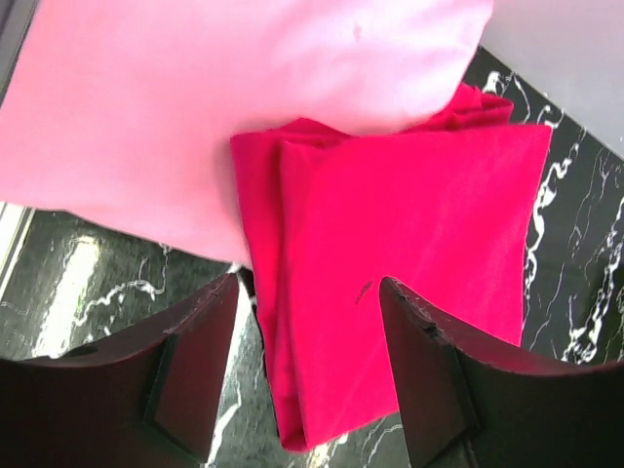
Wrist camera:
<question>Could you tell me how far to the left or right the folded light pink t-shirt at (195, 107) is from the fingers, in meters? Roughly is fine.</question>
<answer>0.06 m to the left</answer>
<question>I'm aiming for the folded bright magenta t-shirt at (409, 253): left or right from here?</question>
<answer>right</answer>
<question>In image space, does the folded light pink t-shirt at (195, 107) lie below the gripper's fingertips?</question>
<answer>no</answer>
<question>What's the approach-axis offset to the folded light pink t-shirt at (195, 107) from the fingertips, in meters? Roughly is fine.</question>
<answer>approximately 0.10 m</answer>
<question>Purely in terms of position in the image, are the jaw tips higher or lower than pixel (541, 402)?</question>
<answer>higher</answer>
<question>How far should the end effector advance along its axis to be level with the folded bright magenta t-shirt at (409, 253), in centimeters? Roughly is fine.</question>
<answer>approximately 7 cm</answer>
